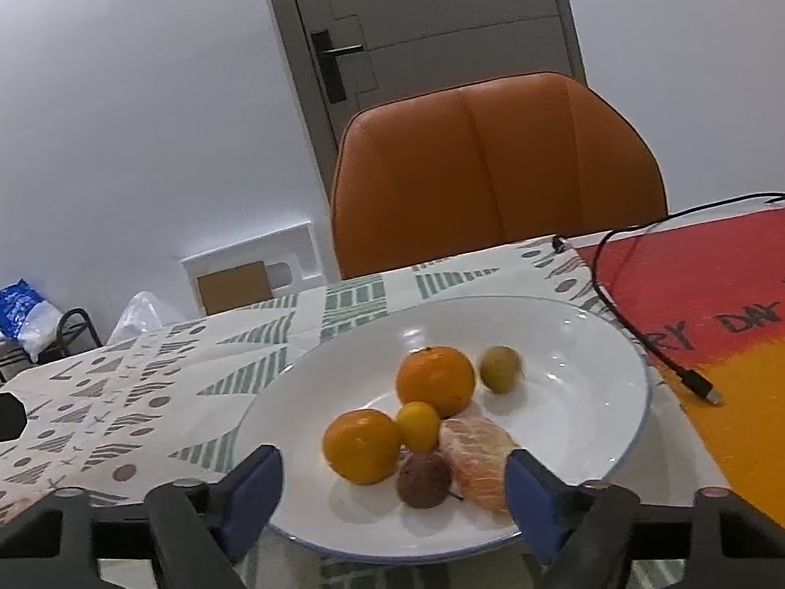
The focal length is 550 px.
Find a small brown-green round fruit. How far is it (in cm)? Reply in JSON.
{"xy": [499, 362], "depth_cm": 29.7}
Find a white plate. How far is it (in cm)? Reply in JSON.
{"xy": [577, 409], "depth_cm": 26.0}
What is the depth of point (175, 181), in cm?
167.5
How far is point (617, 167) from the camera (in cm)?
70.7
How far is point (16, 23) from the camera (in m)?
1.396
